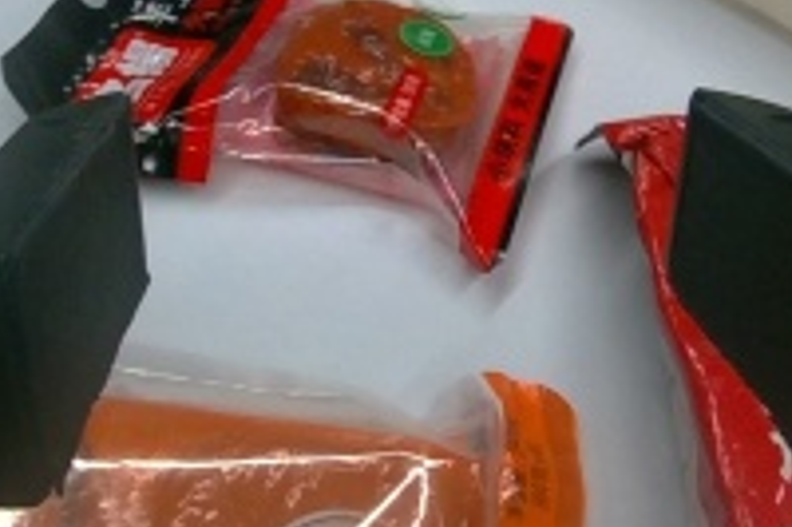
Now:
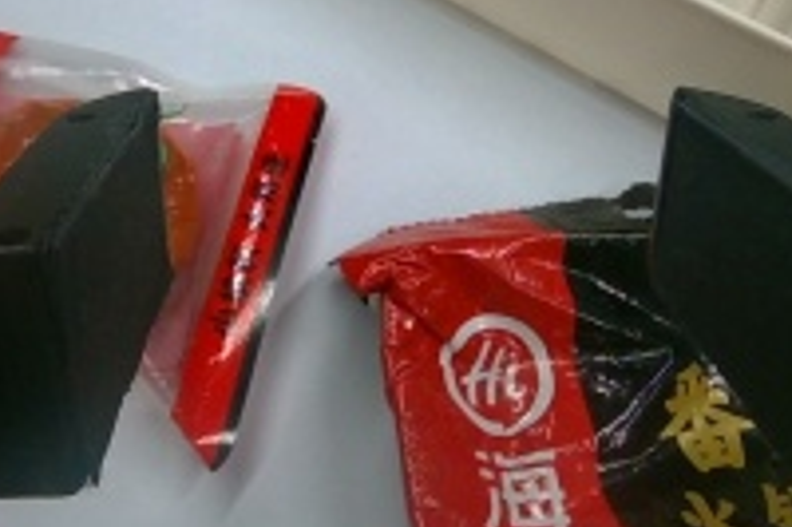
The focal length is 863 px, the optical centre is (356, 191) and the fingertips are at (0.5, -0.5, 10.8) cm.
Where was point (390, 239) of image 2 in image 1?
[639, 120]
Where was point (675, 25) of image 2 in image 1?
out of view
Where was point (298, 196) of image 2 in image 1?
[552, 95]
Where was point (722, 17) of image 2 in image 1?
out of view
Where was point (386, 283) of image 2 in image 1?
[641, 141]
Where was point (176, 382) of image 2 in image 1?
[464, 203]
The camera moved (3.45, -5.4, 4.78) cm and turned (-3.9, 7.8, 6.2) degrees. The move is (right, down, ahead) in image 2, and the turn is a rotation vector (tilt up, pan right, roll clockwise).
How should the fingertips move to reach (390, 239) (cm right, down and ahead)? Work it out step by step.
In image 1: (639, 120)
Lens distortion: small
Without the rotation = (639, 120) rotated by (3.9, -7.8, -6.2) degrees = (504, 41)
Disparity in y = 41 - 239 = -198 px
Pixels from centre = 41 - 191 = -150 px
Depth = (focal length × move down - pixels from centre × move ahead) / disparity = (863 × (-5.4) - (-150) × 4.78) / (-198) = (-4660.2 - (-717)) / (-198) = -3943.2 / (-198) = 19.9 cm
Right of the camera = (x - centre x) × depth / focal length = (390 - 356) × 19.9 / 863 = 0.8 cm
Down from the camera = (y - centre y) × depth / focal length = (239 - 191) × 19.9 / 863 = 1.1 cm
From the fingertips = (right, down, depth) - fingertips = (0.8, 1.1, 19.9) - (0.5, -0.5, 10.8) = (0.3, 1.6, 9.1) cm
Would closing now pinch that exact spot? no
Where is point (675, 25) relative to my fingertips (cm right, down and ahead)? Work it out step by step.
In image 1: out of view, so can't triangulate
Estimated depth ≈ 22.5 cm
Right of the camera = (x - centre x) × depth / focal length = (675 - 356) × 22.5 / 863 = 8.3 cm
Down from the camera = (y - centre y) × depth / focal length = (25 - 191) × 22.5 / 863 = -4.3 cm
From the fingertips = (right, down, depth) - fingertips = (8.3, -4.3, 22.5) - (0.5, -0.5, 10.8) = (7.8, -3.8, 11.7) cm
Would closing now pinch that exact spot? no
